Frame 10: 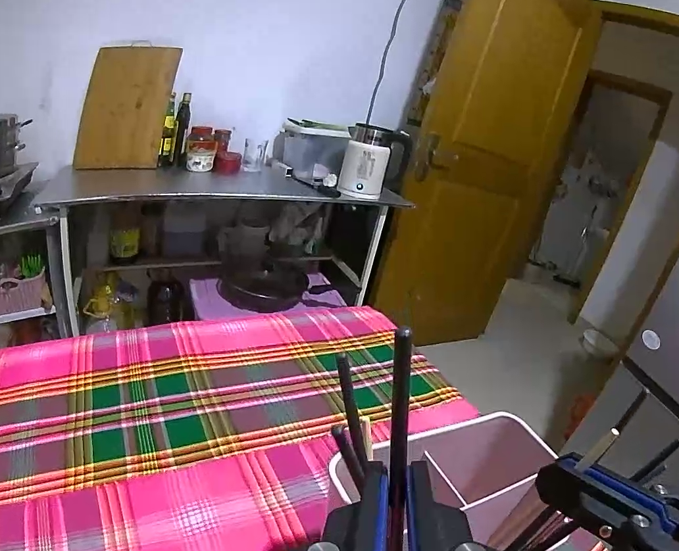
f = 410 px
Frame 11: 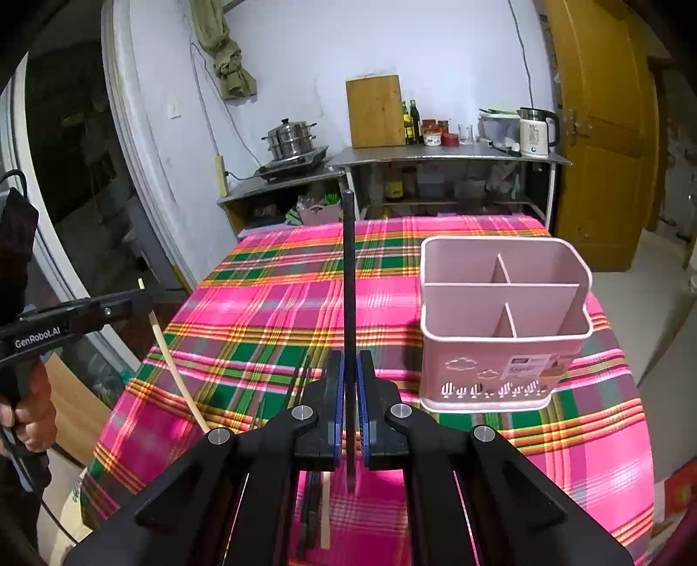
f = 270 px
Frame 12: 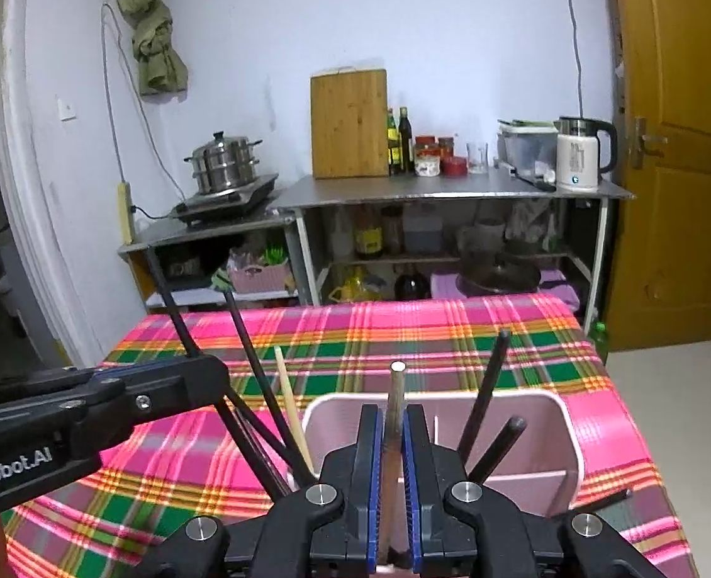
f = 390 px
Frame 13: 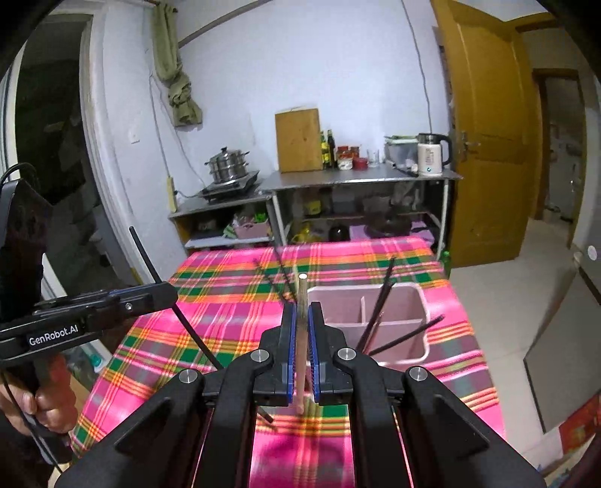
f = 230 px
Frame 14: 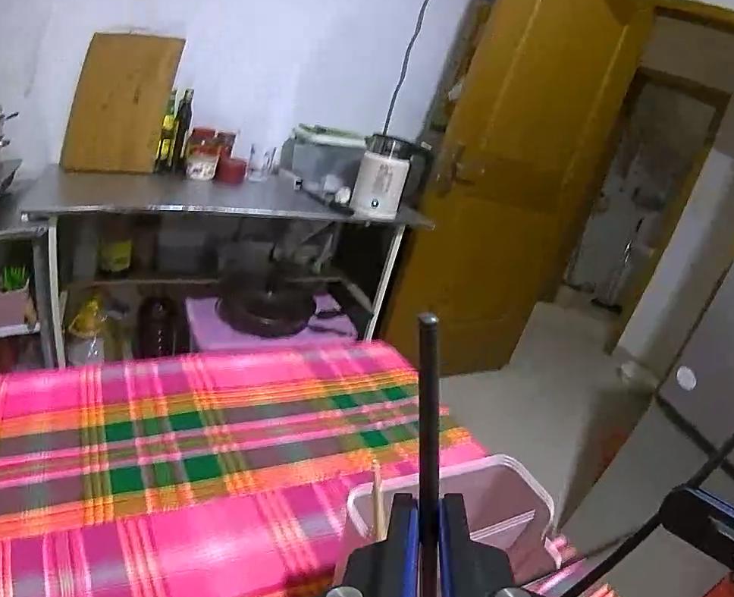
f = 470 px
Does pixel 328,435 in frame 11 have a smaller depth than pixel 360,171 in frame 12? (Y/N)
Y
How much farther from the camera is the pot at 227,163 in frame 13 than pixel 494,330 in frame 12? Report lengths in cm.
83.5
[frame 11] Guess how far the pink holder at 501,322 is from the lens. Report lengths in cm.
20.5
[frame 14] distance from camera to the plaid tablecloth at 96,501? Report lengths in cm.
35.2
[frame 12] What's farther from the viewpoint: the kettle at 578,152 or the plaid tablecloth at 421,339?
kettle
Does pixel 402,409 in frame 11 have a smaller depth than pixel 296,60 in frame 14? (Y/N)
Y
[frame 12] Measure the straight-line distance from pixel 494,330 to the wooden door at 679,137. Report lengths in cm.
124.3
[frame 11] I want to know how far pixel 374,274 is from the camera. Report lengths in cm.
44.1
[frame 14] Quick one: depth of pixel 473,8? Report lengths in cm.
159.9
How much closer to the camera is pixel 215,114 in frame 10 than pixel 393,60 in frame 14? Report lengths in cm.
22.2
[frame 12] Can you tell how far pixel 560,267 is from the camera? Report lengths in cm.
144.7
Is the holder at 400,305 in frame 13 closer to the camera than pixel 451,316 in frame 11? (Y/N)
N
